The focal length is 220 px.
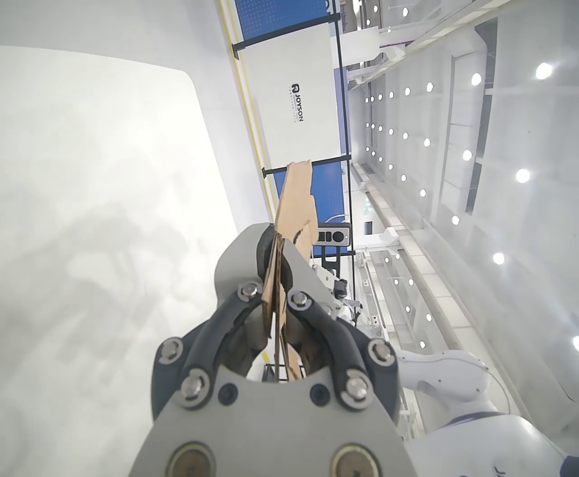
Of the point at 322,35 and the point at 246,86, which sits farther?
the point at 246,86

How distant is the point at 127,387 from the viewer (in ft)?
0.857

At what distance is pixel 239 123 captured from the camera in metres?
2.408

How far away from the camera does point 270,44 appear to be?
7.656 ft

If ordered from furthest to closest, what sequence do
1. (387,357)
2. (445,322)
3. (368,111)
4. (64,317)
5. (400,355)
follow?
(368,111) > (445,322) > (400,355) > (64,317) > (387,357)

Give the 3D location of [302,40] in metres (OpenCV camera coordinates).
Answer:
(0.281, -2.205, 2.251)

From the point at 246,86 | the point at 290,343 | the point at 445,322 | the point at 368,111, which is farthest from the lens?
the point at 368,111

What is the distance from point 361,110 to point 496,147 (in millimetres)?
3928

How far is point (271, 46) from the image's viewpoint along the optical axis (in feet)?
7.688

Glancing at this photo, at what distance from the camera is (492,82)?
3.074m

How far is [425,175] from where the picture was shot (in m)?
5.013

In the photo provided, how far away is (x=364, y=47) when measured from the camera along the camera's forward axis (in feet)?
11.774

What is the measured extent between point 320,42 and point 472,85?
10.585 feet

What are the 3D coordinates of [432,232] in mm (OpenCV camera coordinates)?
(3673, -242, 4996)

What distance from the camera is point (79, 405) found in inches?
7.95

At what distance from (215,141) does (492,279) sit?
4918mm

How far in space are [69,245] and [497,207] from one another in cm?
502.1

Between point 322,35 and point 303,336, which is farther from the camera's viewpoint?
point 322,35

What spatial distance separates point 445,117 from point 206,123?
4.929 meters

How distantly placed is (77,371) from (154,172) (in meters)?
0.280

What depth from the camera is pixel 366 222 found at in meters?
6.380

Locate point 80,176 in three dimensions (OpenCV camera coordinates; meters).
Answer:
(-0.219, -0.074, 0.230)

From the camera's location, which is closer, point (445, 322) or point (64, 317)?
point (64, 317)
